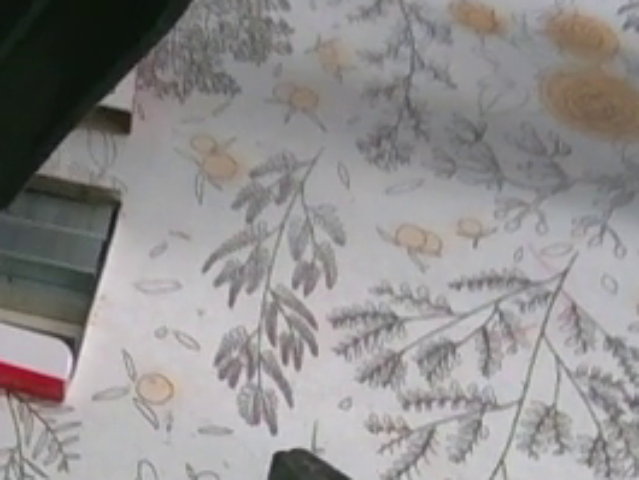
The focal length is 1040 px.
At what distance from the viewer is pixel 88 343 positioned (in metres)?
0.260

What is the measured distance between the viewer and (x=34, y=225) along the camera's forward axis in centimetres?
27.2

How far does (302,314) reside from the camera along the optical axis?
11.30 inches

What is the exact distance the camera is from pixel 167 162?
316 mm

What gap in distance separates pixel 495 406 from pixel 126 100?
5.45 inches

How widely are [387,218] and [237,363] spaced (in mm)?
77

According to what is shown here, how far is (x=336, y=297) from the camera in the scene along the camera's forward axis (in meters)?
0.294

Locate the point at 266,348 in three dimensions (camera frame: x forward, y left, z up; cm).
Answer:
(27.4, 1.4, -2.8)

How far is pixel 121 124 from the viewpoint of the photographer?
32.3cm

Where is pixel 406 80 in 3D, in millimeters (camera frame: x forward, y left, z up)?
(376, -27, 53)

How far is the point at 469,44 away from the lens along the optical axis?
40.2 centimetres

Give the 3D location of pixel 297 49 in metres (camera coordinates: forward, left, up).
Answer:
(0.375, 0.010, 0.065)

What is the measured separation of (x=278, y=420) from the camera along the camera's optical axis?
10.21 inches

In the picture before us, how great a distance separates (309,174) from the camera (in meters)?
0.328

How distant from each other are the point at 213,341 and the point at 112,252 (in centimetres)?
4.0
